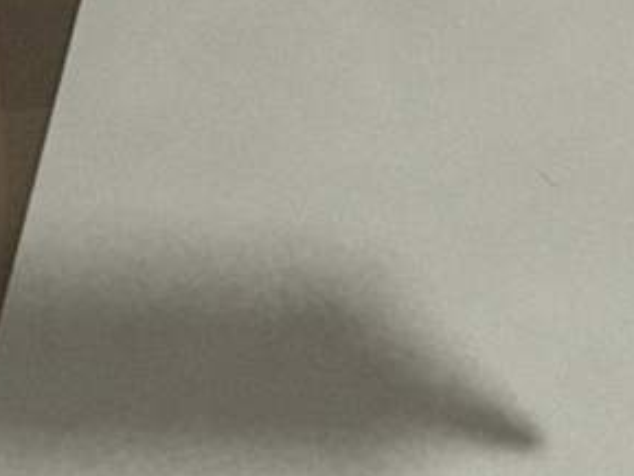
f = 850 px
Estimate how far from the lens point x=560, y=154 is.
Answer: 200 millimetres
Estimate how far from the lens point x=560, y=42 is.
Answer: 202 millimetres
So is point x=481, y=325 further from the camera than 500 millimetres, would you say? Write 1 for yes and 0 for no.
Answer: 0
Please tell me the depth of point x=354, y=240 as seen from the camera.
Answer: 207 millimetres
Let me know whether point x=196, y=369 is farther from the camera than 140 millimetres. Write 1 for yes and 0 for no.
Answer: 1
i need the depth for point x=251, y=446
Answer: 209 millimetres
